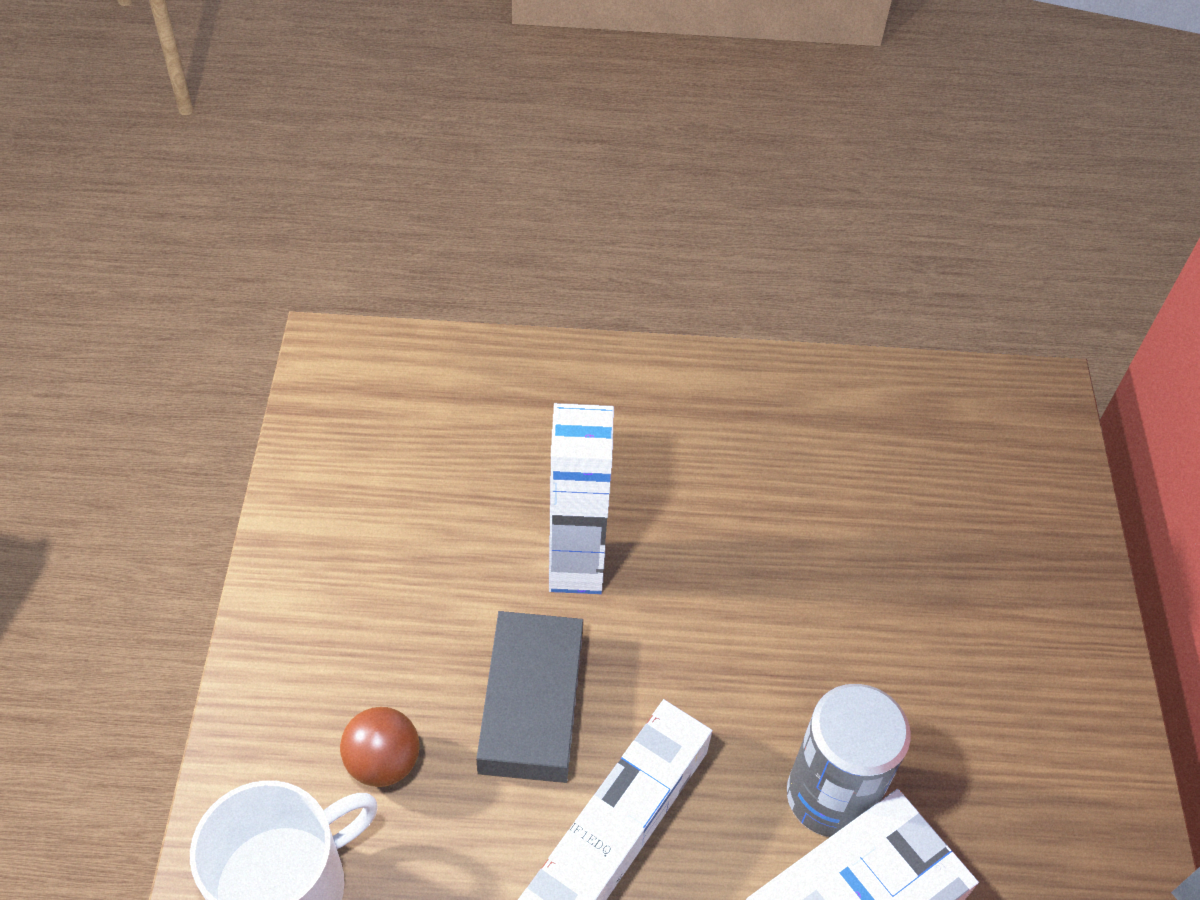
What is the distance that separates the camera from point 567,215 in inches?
99.52

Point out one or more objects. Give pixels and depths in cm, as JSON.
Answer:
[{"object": "box", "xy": [530, 697], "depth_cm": 101.9}]

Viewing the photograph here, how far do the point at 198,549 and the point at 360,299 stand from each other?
21.66 inches

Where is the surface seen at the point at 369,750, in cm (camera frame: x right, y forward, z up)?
(-16.2, 96.4, -21.1)

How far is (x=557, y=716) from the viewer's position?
101.1 cm

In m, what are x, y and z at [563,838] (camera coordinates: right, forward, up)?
(-0.025, 0.943, -0.267)

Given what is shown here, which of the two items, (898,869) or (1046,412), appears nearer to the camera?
(898,869)

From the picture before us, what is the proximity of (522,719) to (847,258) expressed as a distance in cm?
165.9

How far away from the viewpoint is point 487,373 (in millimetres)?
1237

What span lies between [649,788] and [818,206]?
1.785 metres

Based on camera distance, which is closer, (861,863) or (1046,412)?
(861,863)

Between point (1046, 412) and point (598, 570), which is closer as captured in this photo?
point (598, 570)

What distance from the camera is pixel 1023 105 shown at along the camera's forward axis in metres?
2.762

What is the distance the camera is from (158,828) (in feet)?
5.976

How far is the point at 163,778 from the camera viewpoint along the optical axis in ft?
6.110

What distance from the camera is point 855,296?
2.436 m

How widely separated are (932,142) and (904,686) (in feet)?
6.054

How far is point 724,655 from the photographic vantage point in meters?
1.078
